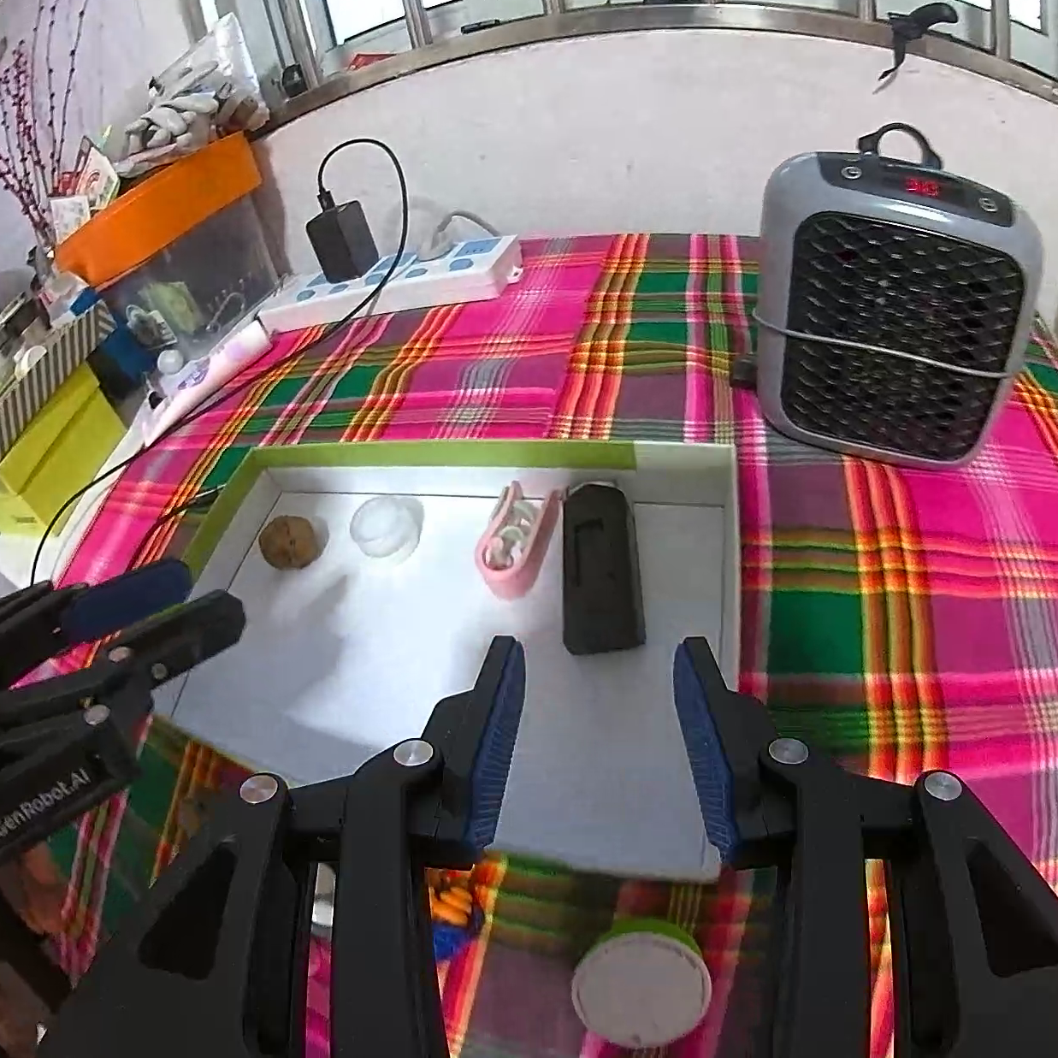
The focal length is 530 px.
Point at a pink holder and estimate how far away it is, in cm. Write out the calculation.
Position in the image: (510, 553)
Endpoints: (495, 594), (526, 502)
Span in the image = sqrt((526 - 495)^2 + (594 - 502)^2) = 97 px
Real span ≈ 3.9 cm
Depth = focal length * real span / span in the image = 530 * 3.9 / 97 = 21.3 cm
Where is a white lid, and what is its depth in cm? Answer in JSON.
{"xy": [642, 963], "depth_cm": 9.3}
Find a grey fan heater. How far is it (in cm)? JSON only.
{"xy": [899, 275], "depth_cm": 14.9}
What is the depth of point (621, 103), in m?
0.364
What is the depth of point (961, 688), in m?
0.150
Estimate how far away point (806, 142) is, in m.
0.353
